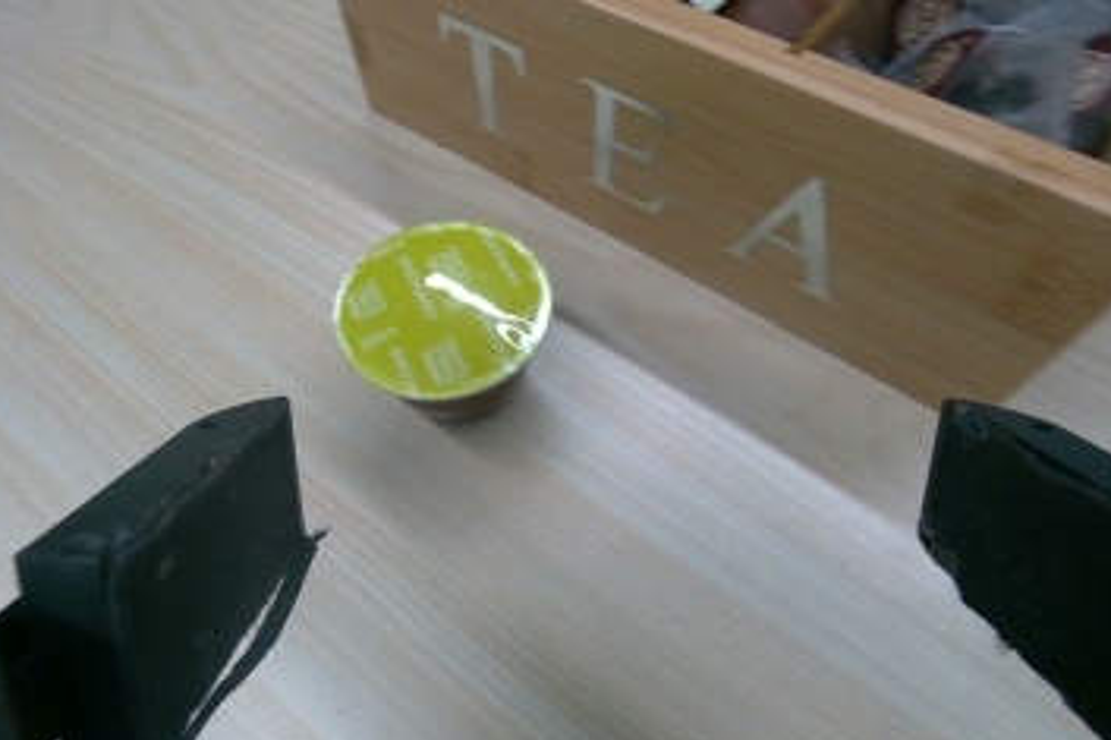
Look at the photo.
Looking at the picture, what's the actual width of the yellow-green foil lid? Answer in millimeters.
around 51 mm
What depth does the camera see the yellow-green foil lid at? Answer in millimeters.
around 165 mm
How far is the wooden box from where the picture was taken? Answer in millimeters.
around 151 mm
